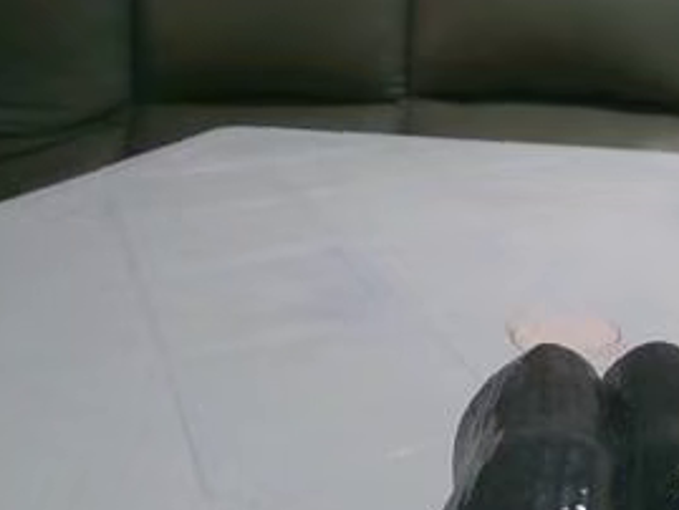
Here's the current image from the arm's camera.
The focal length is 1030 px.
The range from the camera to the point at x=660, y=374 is 0.084 m.
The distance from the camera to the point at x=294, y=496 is 0.300 m.
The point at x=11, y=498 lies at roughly 0.310 m from the camera.
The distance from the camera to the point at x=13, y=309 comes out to 0.469 m.
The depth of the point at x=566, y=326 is 0.416 m.
